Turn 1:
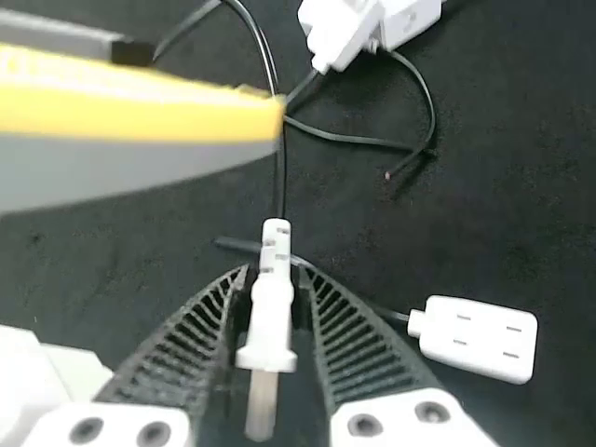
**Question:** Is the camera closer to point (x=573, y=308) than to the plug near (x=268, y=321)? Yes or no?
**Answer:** No.

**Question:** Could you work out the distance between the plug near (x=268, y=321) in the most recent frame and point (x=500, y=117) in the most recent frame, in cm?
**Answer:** 21.6 centimetres.

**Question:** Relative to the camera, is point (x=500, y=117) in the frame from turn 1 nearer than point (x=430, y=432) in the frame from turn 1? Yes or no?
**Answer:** No.

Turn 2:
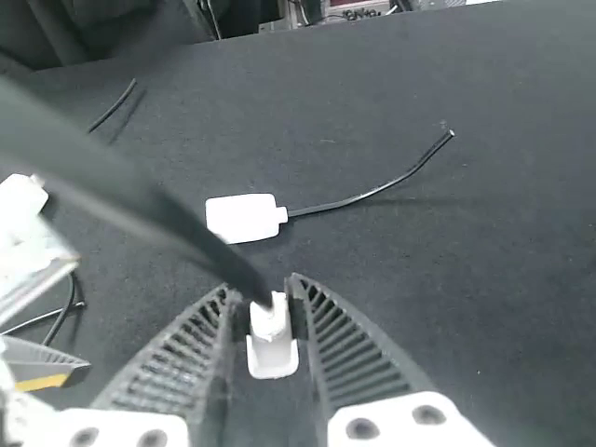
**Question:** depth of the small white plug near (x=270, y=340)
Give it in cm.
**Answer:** 11.9 centimetres.

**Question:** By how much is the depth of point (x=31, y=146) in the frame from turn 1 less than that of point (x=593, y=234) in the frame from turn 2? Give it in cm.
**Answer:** 20.1 centimetres.

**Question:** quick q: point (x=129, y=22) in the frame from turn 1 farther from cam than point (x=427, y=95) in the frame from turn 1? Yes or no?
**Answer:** Yes.

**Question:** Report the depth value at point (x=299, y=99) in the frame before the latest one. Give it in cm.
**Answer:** 29.9 centimetres.

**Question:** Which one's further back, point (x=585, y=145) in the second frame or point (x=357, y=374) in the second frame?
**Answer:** Point (x=585, y=145) in the second frame.

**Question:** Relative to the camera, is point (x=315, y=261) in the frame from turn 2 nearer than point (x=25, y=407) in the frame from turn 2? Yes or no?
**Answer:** No.

